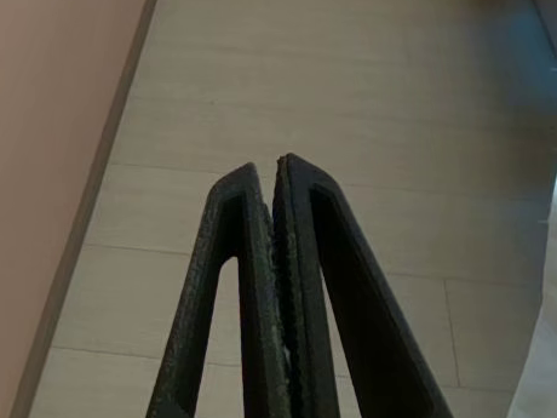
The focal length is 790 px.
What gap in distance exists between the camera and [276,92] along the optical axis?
1.56m

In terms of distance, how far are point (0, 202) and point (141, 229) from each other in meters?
0.41

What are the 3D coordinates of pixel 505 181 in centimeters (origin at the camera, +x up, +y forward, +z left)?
(4.8, 142.3, -39.3)

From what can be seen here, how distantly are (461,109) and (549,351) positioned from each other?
831 mm

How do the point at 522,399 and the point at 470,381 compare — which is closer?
the point at 522,399

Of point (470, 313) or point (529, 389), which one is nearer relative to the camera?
point (529, 389)

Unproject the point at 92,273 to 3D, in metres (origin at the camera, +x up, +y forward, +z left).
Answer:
(-0.097, 1.172, 0.281)

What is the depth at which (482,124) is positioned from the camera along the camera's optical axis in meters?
1.53

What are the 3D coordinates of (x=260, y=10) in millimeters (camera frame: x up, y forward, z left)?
(444, 1779, 42)

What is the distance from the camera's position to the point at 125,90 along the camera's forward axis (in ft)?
4.88

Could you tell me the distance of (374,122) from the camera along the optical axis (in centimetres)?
151.7

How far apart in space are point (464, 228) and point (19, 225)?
2.410 feet

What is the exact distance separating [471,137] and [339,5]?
0.50 meters

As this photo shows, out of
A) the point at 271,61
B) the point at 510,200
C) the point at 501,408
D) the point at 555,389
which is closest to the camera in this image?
the point at 555,389

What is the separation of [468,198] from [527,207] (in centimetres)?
9.9

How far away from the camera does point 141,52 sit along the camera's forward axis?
163.1cm

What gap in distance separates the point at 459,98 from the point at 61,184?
0.84 meters

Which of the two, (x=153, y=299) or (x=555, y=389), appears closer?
(x=555, y=389)

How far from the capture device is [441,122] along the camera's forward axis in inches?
60.27

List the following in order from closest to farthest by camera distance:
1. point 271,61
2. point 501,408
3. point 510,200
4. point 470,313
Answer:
point 501,408, point 470,313, point 510,200, point 271,61

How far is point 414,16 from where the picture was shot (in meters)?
1.80

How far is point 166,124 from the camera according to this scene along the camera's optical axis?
1463mm

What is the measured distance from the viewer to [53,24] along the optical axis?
1001 mm
